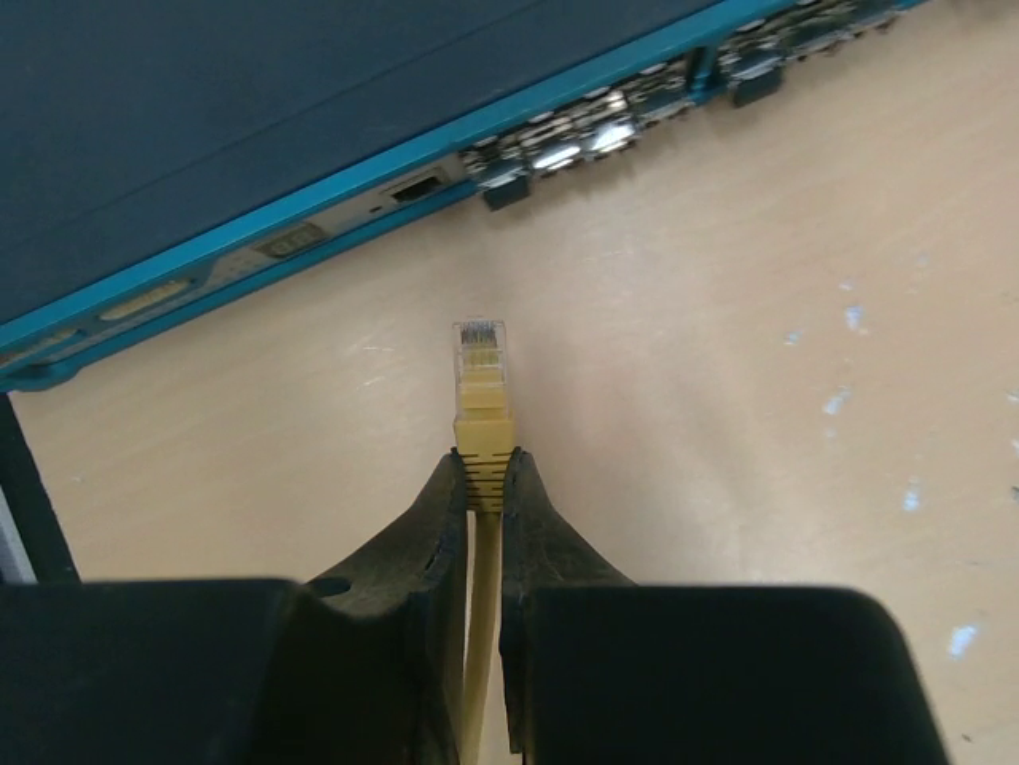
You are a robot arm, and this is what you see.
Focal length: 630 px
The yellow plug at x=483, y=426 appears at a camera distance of 13.6 centimetres.
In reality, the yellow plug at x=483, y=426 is 1.2 centimetres wide.
